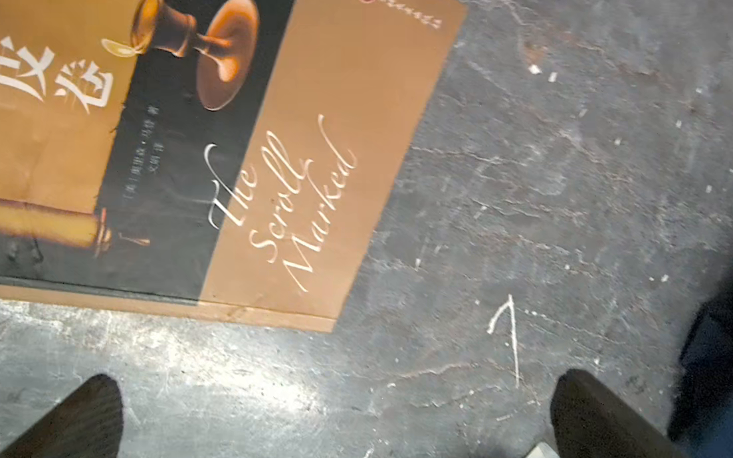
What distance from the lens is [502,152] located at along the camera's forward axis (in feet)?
0.785

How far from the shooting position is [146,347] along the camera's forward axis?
0.189 metres

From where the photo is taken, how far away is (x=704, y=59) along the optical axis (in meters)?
0.290

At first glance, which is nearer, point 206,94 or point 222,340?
point 206,94

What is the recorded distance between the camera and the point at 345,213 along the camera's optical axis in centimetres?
18.9

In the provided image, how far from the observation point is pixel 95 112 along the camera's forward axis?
0.132 metres

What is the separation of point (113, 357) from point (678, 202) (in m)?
0.362

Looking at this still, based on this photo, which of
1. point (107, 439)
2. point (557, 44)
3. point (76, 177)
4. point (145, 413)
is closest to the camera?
point (107, 439)

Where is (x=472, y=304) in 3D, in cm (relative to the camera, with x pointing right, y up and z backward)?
(6.0, -3.8, -27.0)

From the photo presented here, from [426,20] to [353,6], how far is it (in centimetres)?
3.0

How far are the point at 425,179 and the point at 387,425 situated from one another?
136mm

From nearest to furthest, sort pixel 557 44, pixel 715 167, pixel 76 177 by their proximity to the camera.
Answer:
pixel 76 177 → pixel 557 44 → pixel 715 167

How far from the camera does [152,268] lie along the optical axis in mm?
163

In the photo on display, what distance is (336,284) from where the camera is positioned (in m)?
0.202

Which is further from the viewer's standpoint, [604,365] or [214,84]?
[604,365]

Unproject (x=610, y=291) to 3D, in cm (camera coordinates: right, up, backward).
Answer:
(16.8, -3.7, -33.0)

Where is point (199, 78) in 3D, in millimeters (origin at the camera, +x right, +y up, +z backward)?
(-56, 48, -142)

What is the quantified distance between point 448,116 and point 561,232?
4.60 inches

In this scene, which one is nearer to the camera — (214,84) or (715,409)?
(214,84)

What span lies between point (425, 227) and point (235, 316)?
0.102 meters

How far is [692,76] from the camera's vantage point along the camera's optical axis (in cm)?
29.0

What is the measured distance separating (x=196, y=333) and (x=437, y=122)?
0.141 m

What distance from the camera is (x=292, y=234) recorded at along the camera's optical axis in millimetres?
184
